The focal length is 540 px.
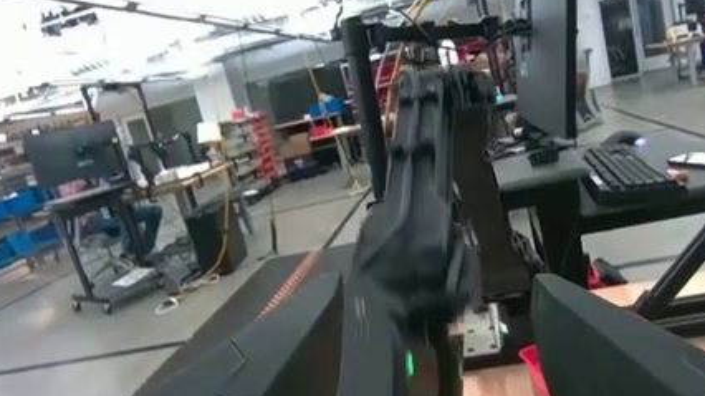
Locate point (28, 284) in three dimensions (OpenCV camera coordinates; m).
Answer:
(-3.293, 0.880, 5.671)

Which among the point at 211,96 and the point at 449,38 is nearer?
the point at 449,38

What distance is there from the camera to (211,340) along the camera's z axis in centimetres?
321.2

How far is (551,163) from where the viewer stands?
3.593ft

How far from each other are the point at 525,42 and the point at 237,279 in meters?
3.393

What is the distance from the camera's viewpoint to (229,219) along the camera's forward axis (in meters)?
4.451

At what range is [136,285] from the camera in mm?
4463

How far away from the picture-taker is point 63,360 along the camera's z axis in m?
3.557

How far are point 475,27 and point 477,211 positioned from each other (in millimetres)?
744

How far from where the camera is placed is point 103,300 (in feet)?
14.292

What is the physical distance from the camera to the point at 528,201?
3.401 ft

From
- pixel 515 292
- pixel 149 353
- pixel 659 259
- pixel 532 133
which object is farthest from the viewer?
pixel 149 353

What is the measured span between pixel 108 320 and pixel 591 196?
3.908 m

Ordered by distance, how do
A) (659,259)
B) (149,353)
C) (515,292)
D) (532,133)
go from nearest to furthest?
1. (515,292)
2. (532,133)
3. (659,259)
4. (149,353)

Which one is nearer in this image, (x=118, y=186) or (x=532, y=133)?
(x=532, y=133)

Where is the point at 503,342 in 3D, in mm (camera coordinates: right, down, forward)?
(206, 195, 711)

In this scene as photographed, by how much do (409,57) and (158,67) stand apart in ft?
16.385

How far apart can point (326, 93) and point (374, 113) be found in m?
4.724

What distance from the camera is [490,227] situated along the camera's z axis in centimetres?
62.0

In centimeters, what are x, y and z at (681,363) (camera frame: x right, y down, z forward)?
(4.2, 2.1, 6.5)

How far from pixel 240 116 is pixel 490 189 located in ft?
17.386

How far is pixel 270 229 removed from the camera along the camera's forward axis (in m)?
5.106

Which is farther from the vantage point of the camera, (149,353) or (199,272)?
(199,272)
